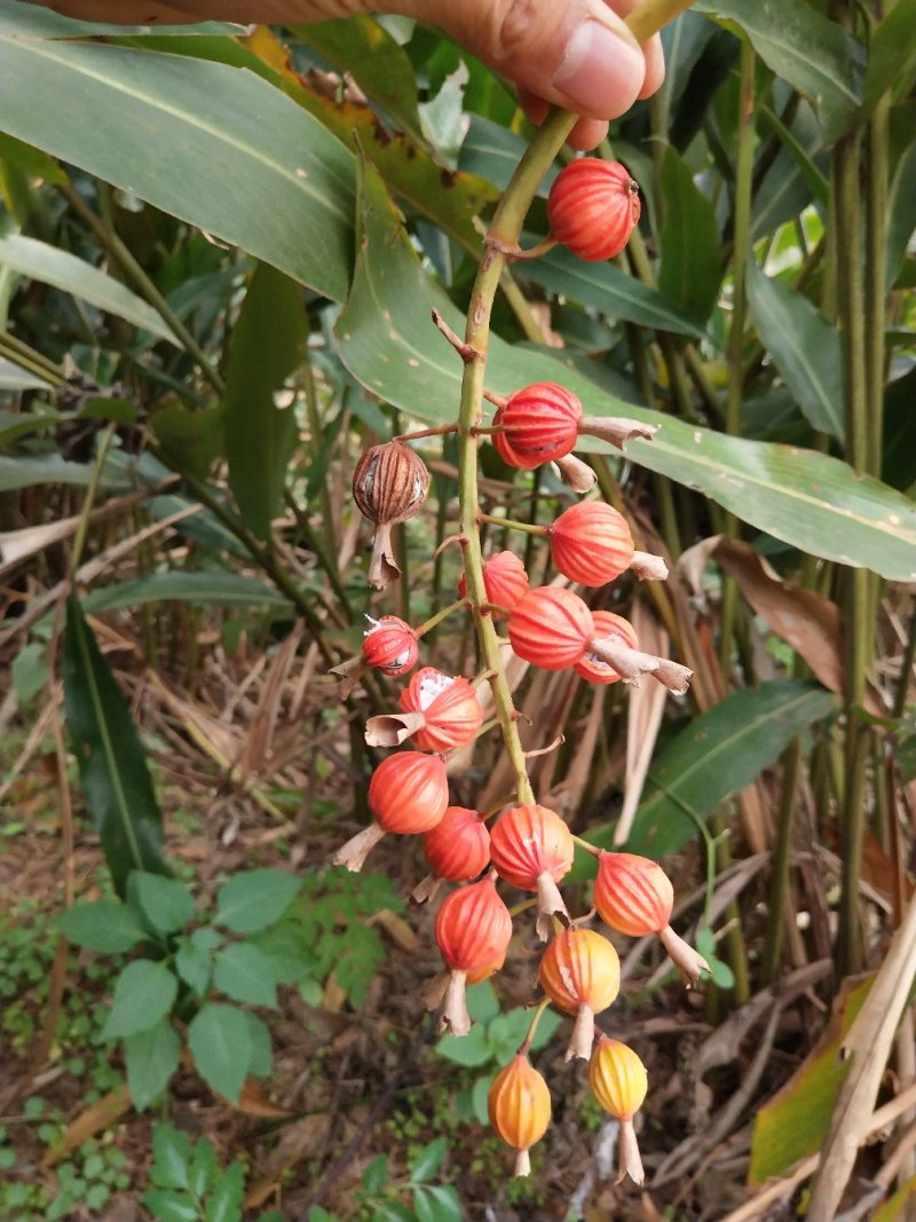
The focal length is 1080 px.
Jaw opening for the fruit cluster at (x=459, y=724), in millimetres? 62 millimetres
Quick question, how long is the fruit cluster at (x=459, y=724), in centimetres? 19.5 centimetres
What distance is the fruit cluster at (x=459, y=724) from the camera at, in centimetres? 20.9 centimetres
